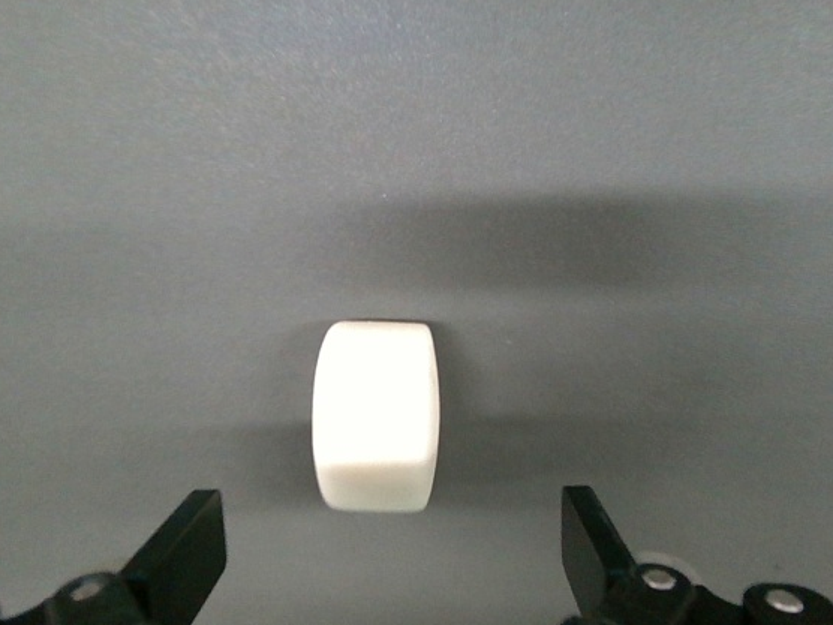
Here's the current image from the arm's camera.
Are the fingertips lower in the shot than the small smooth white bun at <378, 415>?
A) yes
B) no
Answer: A
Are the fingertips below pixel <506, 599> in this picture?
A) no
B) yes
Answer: A
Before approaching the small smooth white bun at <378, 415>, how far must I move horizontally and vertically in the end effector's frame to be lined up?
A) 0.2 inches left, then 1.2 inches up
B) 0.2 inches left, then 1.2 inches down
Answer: A
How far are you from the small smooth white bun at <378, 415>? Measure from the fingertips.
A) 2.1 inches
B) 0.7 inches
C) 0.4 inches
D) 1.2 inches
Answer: D
